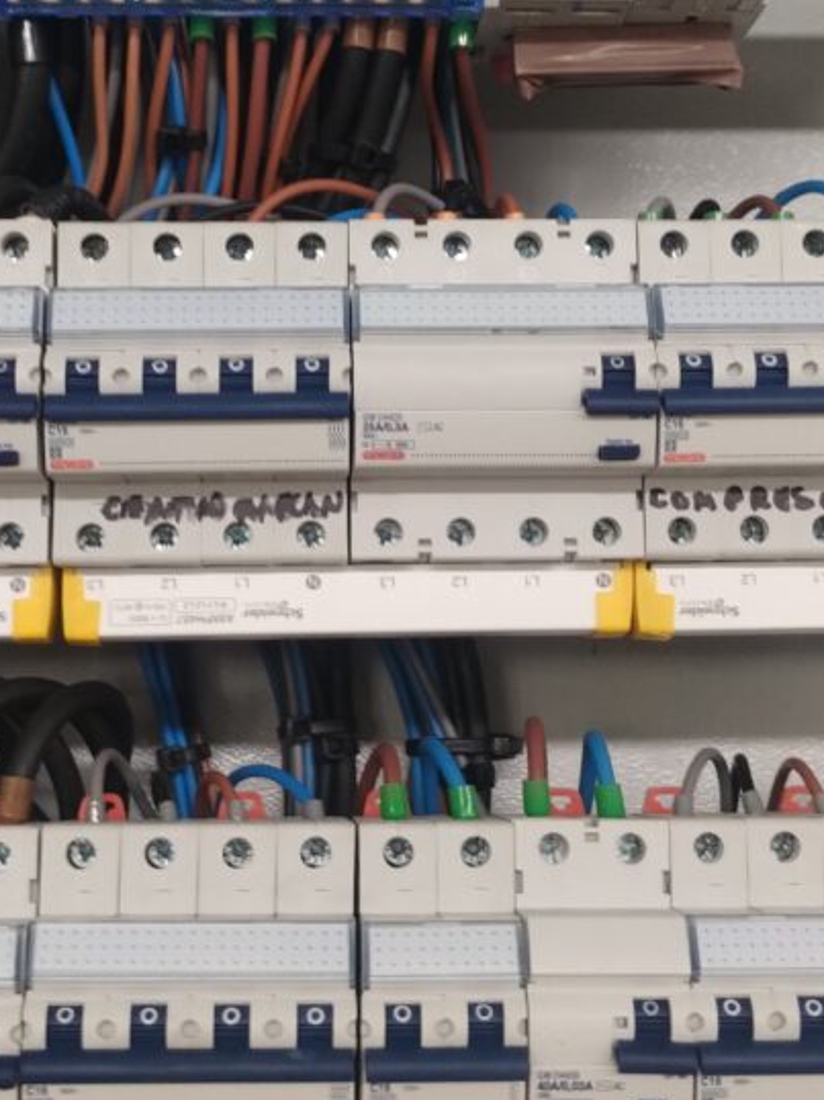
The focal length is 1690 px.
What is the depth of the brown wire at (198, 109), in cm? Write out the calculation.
Opposite edges: (204, 28), (193, 191)
Actual size parallel to the image plane ≈ 4.5 cm
Apparent size = √((204 − 193)² + (191 − 28)²) = 163 px
Distance from the camera = focal length × actual size ÷ apparent size = 1690 × 4.5 ÷ 163 = 46.7 cm
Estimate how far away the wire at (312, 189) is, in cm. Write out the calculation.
Opposite edges: (250, 209), (379, 190)
Actual size parallel to the image plane ≈ 3.4 cm
Apparent size = √((379 − 250)² + (209 − 190)²) = 130 px
Distance from the camera = focal length × actual size ÷ apparent size = 1690 × 3.4 ÷ 130 = 44.2 cm
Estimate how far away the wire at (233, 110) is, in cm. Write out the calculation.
Opposite edges: (233, 21), (230, 199)
Actual size parallel to the image plane ≈ 4.9 cm
Apparent size = √((233 − 230)² + (199 − 21)²) = 178 px
Distance from the camera = focal length × actual size ÷ apparent size = 1690 × 4.9 ÷ 178 = 46.5 cm
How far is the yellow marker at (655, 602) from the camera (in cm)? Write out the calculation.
Opposite edges: (647, 563), (645, 640)
Actual size parallel to the image plane ≈ 1.9 cm
Apparent size = √((647 − 645)² + (640 − 563)²) = 77 px
Distance from the camera = focal length × actual size ÷ apparent size = 1690 × 1.9 ÷ 77 = 41.7 cm
